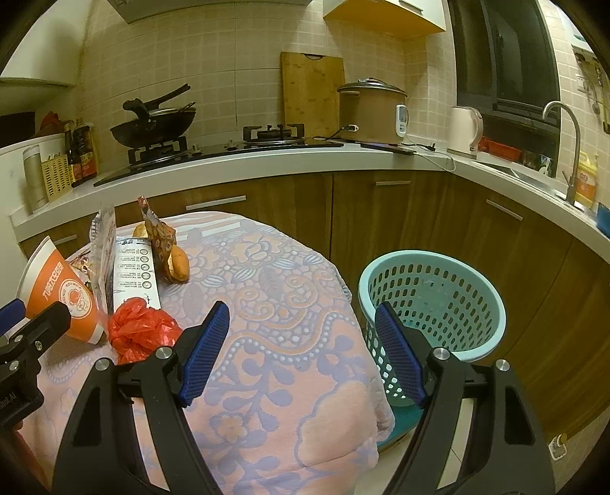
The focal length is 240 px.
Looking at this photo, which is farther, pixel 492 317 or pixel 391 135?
pixel 391 135

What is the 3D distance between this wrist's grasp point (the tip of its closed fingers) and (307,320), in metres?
0.11

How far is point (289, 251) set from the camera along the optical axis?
34.5cm

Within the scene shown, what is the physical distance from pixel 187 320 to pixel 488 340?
15.36 inches

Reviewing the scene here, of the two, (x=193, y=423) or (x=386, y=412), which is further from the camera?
(x=386, y=412)

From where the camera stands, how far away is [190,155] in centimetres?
54.8

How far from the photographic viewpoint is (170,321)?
16.2cm

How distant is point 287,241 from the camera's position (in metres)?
0.37

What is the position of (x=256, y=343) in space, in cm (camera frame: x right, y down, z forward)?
(-4.6, 9.2, 21.2)

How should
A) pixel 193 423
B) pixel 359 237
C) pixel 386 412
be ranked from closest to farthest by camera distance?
pixel 193 423
pixel 386 412
pixel 359 237

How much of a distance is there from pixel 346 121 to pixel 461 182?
18.30 inches

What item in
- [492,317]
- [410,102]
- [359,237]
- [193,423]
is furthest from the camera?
[410,102]

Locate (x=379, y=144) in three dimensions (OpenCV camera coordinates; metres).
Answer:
(0.230, -0.319, 0.646)

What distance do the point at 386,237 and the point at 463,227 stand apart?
286mm

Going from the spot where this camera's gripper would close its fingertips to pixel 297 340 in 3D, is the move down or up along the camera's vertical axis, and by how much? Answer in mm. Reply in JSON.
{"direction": "down", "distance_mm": 53}

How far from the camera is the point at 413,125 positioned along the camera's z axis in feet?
3.64

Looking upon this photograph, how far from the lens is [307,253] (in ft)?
1.13

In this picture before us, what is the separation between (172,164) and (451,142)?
1114 mm

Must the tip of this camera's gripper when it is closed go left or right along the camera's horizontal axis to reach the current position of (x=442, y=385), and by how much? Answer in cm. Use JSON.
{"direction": "right", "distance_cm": 4.3}

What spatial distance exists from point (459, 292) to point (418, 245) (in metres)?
0.46

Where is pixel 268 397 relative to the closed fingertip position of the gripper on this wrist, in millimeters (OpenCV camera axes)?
(-31, 86, 35)

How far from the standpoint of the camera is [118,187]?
39.1 cm

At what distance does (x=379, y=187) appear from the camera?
64.7 centimetres

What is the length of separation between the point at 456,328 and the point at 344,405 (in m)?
0.39

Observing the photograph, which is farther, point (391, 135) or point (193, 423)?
point (391, 135)

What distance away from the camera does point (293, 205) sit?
586 mm

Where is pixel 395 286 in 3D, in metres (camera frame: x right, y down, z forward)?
(0.194, 0.081, 0.468)
